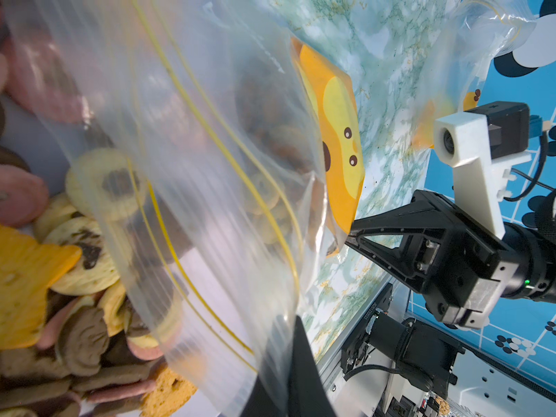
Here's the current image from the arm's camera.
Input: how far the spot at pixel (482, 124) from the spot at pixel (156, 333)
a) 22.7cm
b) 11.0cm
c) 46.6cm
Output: a)
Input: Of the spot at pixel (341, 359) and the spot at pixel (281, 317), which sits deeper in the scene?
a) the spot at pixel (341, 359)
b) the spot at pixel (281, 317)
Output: a)
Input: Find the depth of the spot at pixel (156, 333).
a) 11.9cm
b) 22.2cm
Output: a)
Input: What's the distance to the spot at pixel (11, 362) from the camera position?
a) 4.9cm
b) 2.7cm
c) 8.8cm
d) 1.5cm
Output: c)
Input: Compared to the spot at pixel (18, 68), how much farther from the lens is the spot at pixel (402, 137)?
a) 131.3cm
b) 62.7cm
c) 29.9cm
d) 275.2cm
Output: c)
